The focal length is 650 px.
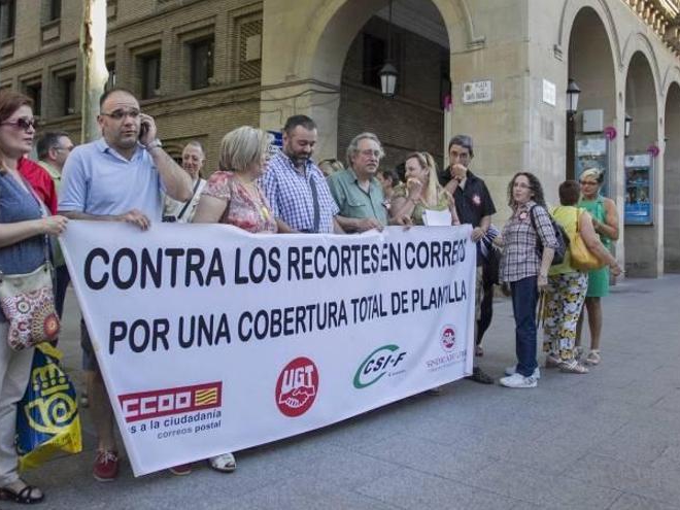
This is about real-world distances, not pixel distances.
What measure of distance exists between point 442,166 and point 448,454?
16239mm

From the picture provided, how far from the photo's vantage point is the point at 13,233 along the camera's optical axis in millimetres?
2789

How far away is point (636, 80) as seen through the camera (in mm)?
19745

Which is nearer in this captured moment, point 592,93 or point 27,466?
point 27,466

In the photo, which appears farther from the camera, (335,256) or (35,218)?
(335,256)

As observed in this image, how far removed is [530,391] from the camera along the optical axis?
5.37 m

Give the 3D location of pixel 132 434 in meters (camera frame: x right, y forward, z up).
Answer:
(-1.02, 3.21, -0.88)

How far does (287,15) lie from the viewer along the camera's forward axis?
15.2 m

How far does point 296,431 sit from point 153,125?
1.96 m

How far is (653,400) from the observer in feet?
16.8

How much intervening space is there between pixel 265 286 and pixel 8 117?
1557 millimetres

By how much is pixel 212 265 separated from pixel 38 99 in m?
25.5

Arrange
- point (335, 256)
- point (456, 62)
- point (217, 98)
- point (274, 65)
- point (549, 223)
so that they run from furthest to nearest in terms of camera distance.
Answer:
point (217, 98)
point (274, 65)
point (456, 62)
point (549, 223)
point (335, 256)

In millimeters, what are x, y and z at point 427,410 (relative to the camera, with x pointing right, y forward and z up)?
(638, 4754, -1140)

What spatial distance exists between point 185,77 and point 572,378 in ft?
55.5

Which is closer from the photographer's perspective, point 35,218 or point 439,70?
point 35,218

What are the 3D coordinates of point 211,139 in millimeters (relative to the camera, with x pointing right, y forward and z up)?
(-3680, 18705, 3312)

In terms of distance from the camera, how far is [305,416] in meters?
3.99

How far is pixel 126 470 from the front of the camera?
351 cm

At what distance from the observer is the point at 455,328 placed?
17.5ft

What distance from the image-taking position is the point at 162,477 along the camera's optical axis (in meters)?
3.41

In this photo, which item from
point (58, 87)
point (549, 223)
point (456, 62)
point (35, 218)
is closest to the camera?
point (35, 218)

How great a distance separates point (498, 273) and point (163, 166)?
3.69 metres
